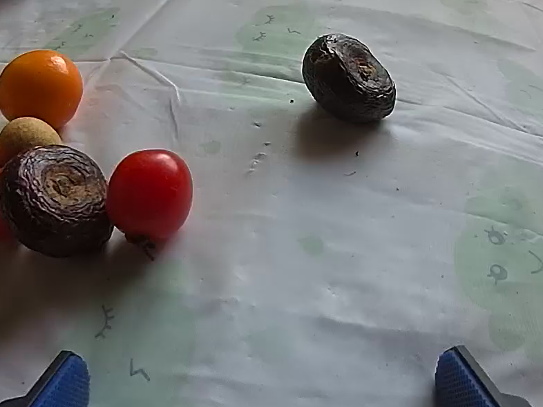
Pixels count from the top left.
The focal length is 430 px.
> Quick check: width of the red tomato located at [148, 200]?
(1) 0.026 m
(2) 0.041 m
1
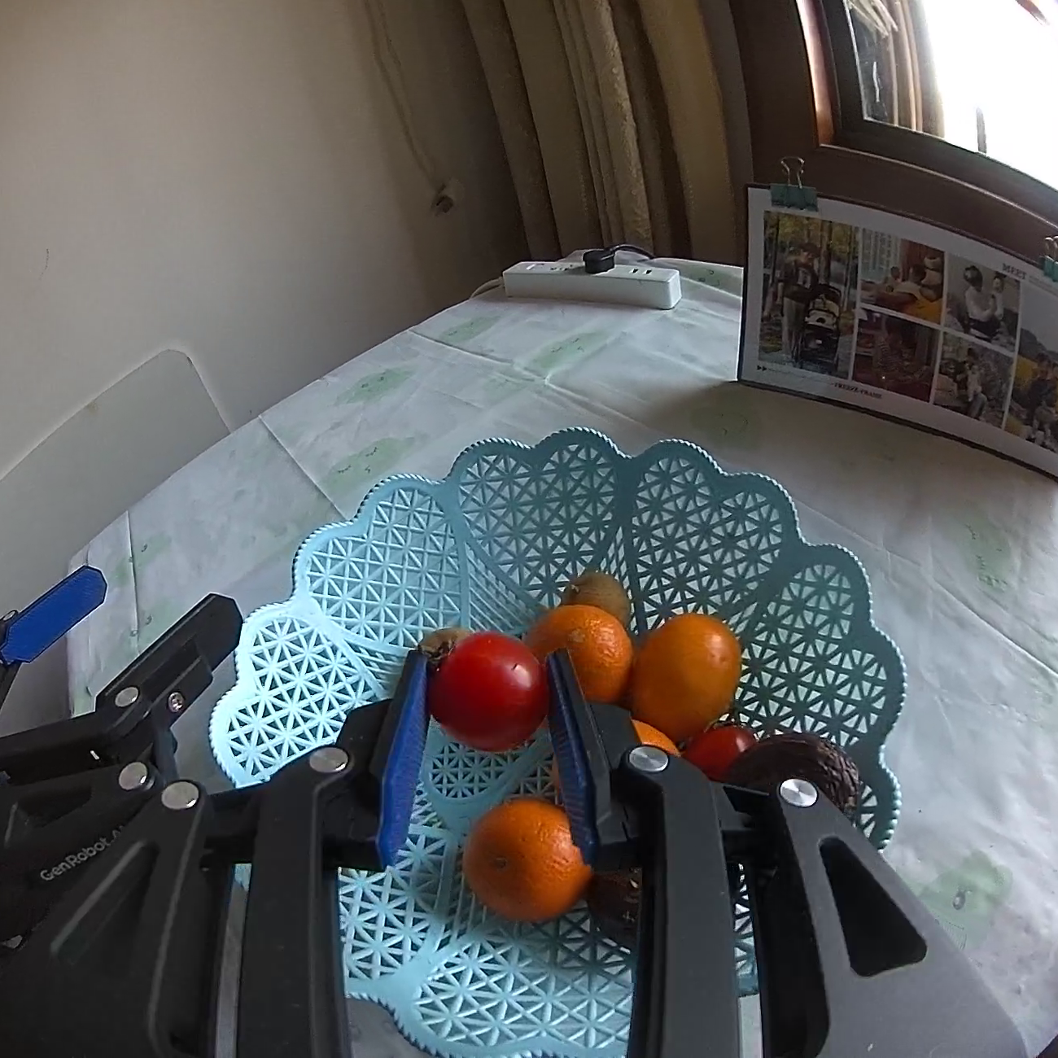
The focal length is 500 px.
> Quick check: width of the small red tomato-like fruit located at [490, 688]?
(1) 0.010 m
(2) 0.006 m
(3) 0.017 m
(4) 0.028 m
4
